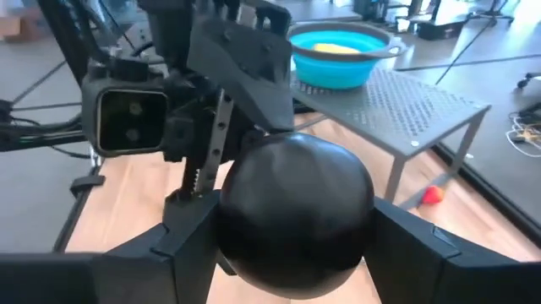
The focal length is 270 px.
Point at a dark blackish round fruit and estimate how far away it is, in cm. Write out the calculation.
Position in the image: (296, 207)
Edges: (222, 191), (366, 239)
Apparent size = √((366 - 222)² + (239 - 191)²) = 152 px
Actual size ≈ 4.7 cm
Distance = focal length × actual size / apparent size = 270 × 4.7 / 152 = 8.3 cm
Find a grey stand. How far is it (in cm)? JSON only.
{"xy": [399, 111], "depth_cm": 43.9}
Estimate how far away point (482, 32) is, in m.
3.965
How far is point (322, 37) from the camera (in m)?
0.588
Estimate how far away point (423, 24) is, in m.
3.939
